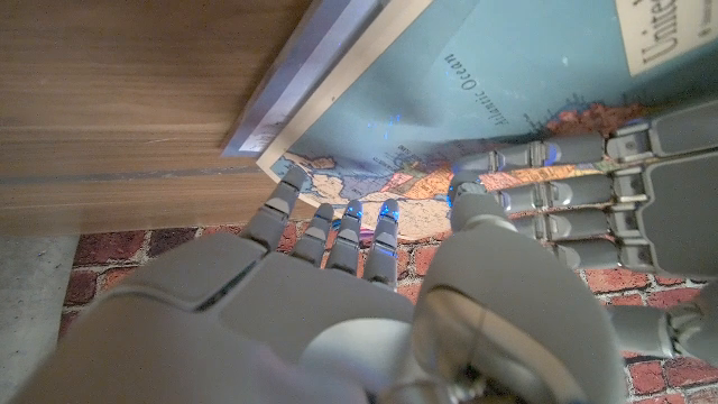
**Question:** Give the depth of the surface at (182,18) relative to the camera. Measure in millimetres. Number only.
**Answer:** 121

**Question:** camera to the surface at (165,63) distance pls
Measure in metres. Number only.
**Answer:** 0.144

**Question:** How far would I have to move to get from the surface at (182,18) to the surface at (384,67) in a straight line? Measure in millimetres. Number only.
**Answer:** 103

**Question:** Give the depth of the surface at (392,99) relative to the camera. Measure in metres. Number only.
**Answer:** 0.159

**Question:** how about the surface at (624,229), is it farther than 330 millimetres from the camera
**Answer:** no

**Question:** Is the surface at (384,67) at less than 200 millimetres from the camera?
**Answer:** yes

